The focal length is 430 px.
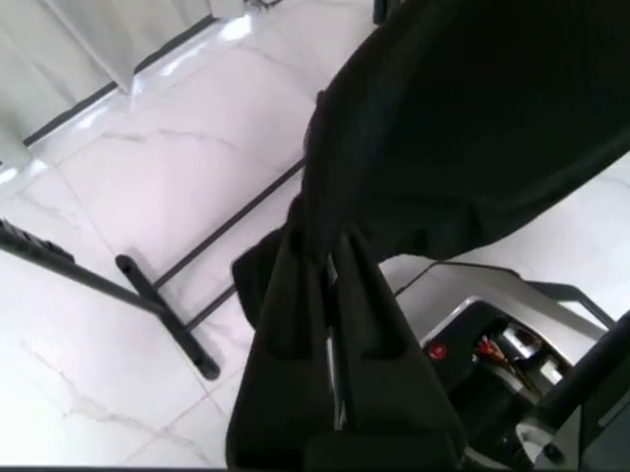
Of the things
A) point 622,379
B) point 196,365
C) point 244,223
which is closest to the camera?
point 622,379

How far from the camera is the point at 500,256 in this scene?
1.111m

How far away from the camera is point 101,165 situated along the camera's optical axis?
118.7cm

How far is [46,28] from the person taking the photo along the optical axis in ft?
3.368

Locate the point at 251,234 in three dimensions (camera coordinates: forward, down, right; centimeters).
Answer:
(112.2, -0.5, -16.8)

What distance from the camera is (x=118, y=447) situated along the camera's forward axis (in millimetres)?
952

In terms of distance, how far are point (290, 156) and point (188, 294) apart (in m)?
0.467

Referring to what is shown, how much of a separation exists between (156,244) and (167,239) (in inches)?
1.21

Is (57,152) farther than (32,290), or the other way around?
(57,152)

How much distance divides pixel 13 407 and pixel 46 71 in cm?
87.7

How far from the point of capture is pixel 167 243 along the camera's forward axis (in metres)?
1.115

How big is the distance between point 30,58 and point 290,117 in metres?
0.706

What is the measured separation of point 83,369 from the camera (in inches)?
39.68

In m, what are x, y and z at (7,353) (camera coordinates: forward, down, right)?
(1.016, 0.297, -0.777)

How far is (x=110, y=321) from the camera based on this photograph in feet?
3.432

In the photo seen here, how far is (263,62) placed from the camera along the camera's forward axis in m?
1.304

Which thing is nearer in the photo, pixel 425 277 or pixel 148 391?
pixel 425 277

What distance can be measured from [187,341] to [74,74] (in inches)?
32.39

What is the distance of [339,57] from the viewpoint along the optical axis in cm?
130.0

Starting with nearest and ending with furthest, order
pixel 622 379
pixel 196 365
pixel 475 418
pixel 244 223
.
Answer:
pixel 622 379, pixel 475 418, pixel 196 365, pixel 244 223

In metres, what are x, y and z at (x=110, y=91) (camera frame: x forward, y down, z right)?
(1.247, -0.440, -0.617)

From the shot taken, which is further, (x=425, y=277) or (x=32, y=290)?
(x=32, y=290)

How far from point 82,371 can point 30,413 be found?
150 mm
